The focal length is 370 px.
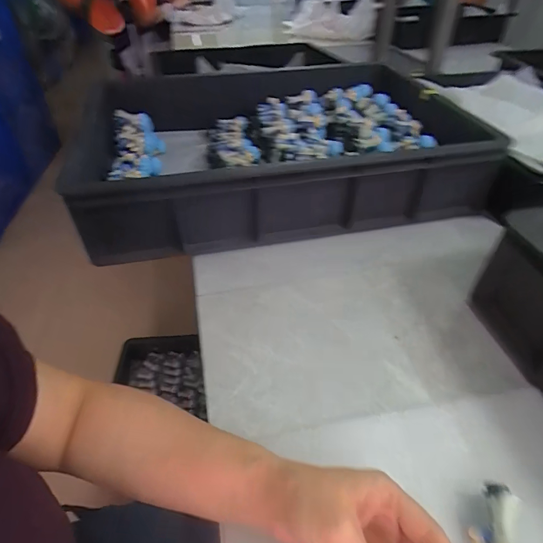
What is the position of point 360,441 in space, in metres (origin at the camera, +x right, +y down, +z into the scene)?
(0.077, 0.148, 0.323)

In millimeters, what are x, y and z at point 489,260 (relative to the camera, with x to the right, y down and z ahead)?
(243, -12, 413)

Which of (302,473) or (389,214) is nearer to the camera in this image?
(302,473)

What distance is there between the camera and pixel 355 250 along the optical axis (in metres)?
0.517

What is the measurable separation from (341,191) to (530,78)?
2.450ft

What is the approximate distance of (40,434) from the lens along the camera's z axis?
275 millimetres

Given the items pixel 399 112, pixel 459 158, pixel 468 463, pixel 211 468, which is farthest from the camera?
pixel 399 112

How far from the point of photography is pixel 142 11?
6.046ft

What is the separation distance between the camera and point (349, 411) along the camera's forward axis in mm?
344

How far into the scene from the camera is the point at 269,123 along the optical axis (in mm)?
684

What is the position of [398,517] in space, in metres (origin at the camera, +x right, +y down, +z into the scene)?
(0.078, 0.151, 0.228)

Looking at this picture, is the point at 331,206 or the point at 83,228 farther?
the point at 331,206

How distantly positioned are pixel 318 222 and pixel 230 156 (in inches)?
7.80

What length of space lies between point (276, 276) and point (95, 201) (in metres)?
0.232

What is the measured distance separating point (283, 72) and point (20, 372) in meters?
0.707

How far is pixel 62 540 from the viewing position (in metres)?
0.231

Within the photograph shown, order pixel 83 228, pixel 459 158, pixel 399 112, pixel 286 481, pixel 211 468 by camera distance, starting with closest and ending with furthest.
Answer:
pixel 286 481
pixel 211 468
pixel 83 228
pixel 459 158
pixel 399 112

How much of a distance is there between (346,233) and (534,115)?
49.9cm

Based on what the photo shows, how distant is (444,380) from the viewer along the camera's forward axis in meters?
0.371

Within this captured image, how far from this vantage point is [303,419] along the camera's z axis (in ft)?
1.123

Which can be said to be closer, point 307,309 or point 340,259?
point 307,309

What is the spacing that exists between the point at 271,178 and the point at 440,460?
0.330 m

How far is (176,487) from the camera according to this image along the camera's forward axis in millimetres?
276
